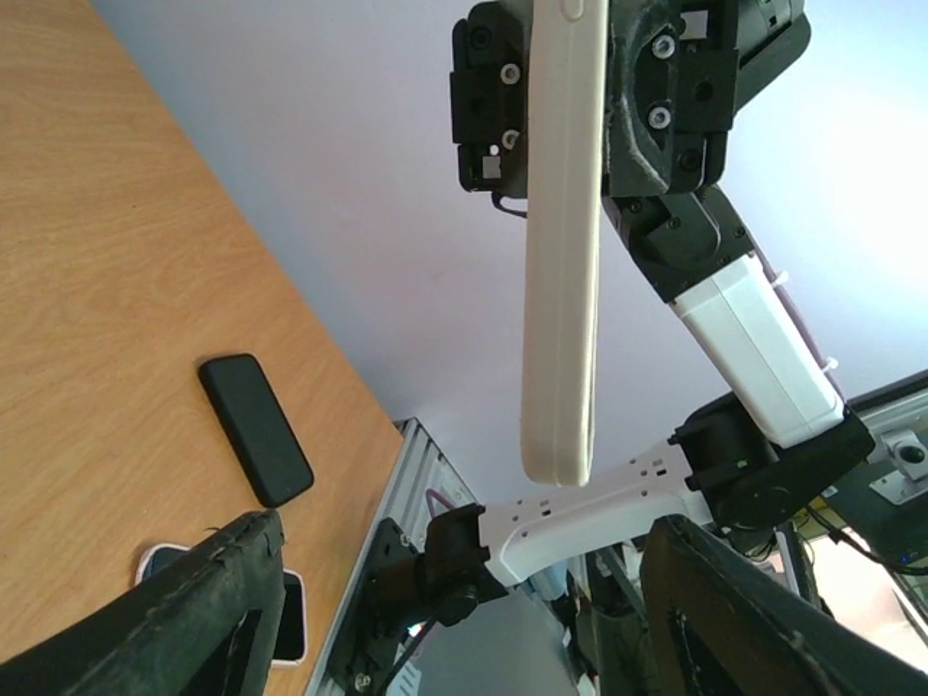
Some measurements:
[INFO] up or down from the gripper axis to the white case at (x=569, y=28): up
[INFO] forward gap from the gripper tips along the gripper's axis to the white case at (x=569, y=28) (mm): 32
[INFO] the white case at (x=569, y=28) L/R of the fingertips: right
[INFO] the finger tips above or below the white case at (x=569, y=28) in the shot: below
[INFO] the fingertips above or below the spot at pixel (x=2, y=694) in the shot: above
